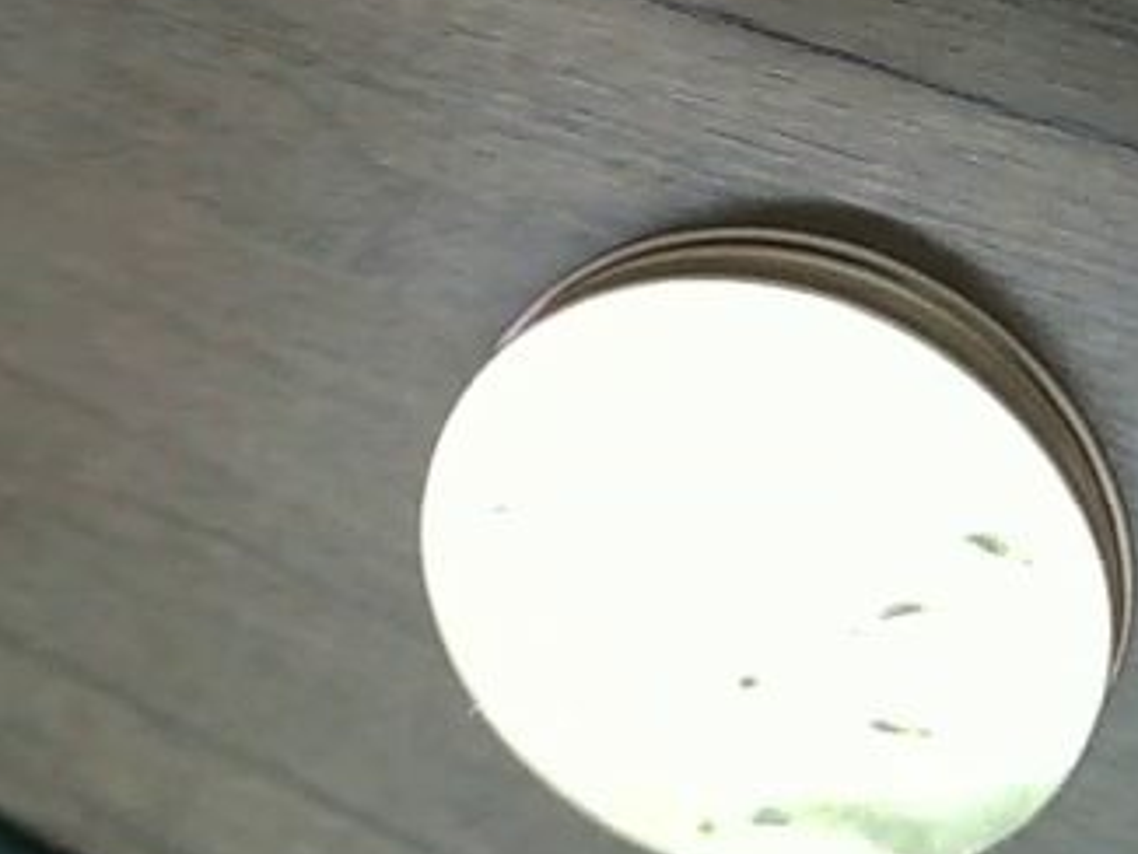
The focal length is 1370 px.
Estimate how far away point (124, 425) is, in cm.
20.5
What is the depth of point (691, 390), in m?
0.15
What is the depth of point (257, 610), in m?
0.21
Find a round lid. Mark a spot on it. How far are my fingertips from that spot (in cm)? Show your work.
Where the fingertips would meet: pixel (572, 773), depth ≈ 9.5 cm
Round lid: pixel (768, 579), depth ≈ 15.6 cm
Ahead = object depth - fingertip depth = 15.6 - 9.5 = 6.1 cm
Right of the fingertips ≈ 2.3 cm
Down from the fingertips ≈ 0.0 cm
Total distance = sqrt(ahead^2 + right^2 + down^2) = sqrt(6.1^2 + 2.3^2 + 0.0^2) = 6.5 cm
